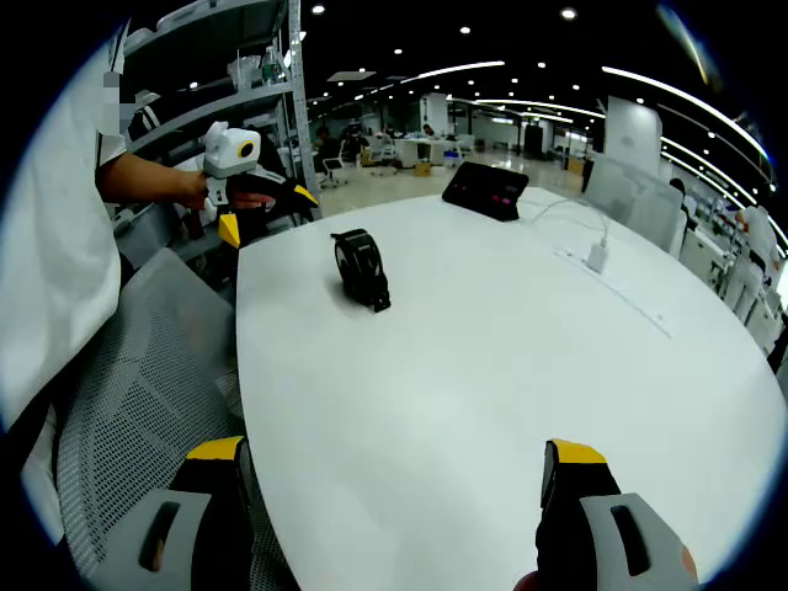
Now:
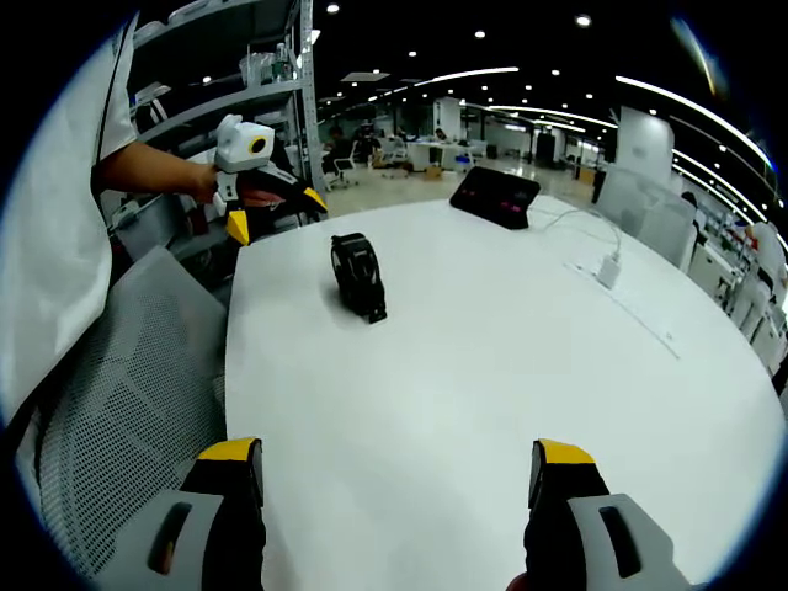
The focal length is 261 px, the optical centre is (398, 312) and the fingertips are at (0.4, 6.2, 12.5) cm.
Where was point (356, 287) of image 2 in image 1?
[359, 280]
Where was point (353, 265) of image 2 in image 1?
[358, 258]
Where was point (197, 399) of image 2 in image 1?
[207, 396]
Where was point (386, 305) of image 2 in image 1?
[390, 295]
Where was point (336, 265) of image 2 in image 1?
[341, 259]
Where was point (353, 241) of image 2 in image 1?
[357, 237]
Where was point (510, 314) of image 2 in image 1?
[506, 300]
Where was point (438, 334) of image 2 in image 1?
[440, 321]
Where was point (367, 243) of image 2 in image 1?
[369, 237]
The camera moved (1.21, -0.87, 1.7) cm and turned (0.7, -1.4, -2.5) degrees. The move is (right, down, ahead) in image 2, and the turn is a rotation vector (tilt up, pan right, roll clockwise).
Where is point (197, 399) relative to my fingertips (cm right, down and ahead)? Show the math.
In image 1: (207, 396)
Lens distortion: too large to triangulate
Depth by eye ≈ 22.1 cm
Right of the camera ≈ -22.9 cm
Down from the camera ≈ 10.0 cm
Offset = (right, down, depth) - fingertips = (-22.9, 10.0, 22.1) - (0.4, 6.2, 12.5) = (-23.3, 3.8, 9.6) cm
Between the fingers? no
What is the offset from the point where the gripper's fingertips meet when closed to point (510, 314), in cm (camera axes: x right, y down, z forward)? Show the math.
In image 1: (506, 300)
Lens distortion: small
Without the rotation = (506, 300) rotated by (-0.7, 1.4, 2.5) degrees = (514, 308)
Disparity in y = 308 - 314 = -6 px, too small to triangulate
Depth by eye ≈ 30.1 cm
Right of the camera ≈ 13.8 cm
Down from the camera ≈ 0.3 cm
Offset = (right, down, depth) - fingertips = (13.8, 0.3, 30.1) - (0.4, 6.2, 12.5) = (13.4, -5.9, 17.6) cm
Between the fingers? no
